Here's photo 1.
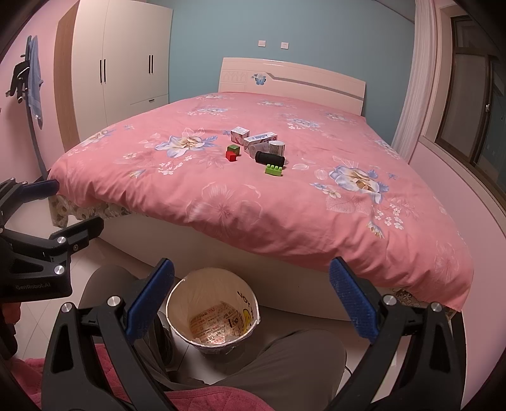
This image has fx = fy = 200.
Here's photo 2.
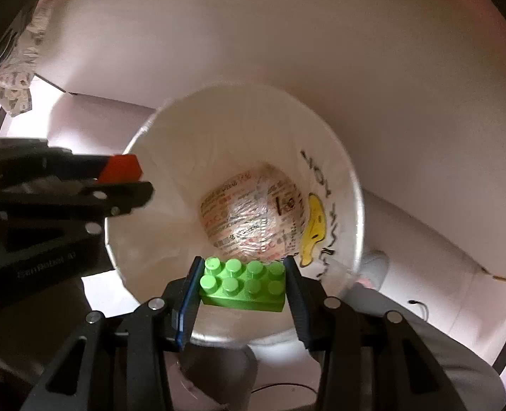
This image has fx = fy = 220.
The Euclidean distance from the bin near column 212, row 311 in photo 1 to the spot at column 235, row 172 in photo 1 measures 0.561 metres.
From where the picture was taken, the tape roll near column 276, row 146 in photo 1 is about 0.547 metres away.
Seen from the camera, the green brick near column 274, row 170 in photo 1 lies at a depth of 0.498 metres.
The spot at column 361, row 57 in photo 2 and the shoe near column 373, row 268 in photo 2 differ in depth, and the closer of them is the spot at column 361, row 57 in photo 2.
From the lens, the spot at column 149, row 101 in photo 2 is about 0.395 metres away.
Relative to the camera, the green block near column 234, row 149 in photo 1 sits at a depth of 0.585 metres.
